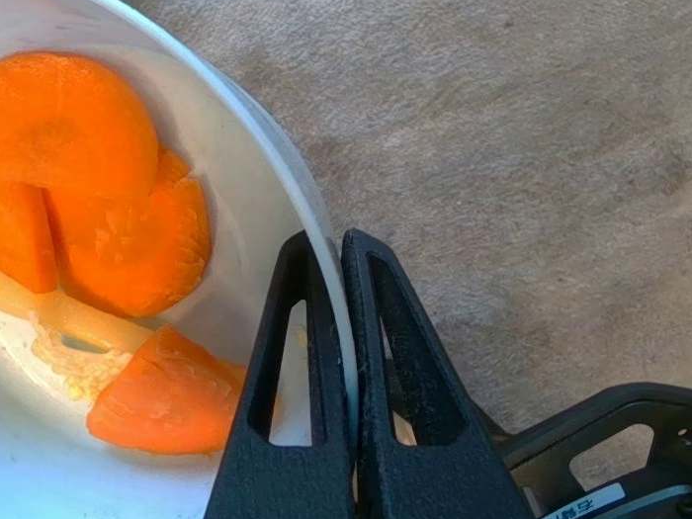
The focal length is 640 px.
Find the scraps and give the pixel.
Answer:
(85, 210)

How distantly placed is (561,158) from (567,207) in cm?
5.7

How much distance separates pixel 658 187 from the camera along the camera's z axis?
2.449ft

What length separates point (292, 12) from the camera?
2.327ft

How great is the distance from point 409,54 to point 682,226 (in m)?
0.366

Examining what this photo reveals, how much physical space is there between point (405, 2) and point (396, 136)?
144mm

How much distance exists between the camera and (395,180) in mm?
752

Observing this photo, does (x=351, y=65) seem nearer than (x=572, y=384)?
Yes

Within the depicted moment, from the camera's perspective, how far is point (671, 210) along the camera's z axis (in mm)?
753

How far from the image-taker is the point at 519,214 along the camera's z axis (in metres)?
0.758

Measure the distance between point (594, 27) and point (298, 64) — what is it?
32.0cm

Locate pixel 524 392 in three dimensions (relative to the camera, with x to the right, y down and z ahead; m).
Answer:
(0.221, 0.167, 0.815)

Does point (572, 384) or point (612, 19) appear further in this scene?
point (572, 384)

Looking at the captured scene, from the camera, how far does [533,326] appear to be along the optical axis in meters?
0.793

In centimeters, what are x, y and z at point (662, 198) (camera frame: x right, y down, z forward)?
(35.4, -6.9, 75.0)

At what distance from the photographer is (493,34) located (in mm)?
709

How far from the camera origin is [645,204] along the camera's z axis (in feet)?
2.465
